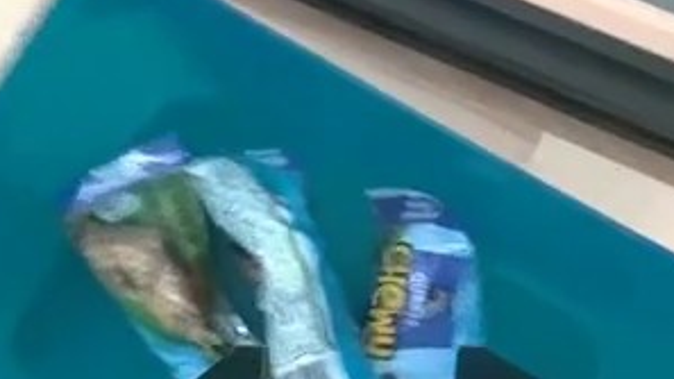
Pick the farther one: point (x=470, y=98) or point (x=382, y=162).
point (x=470, y=98)
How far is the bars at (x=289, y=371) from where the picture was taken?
18.6 centimeters
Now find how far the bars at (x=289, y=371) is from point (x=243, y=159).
6.0 centimeters
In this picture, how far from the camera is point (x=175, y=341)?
20.2 centimeters
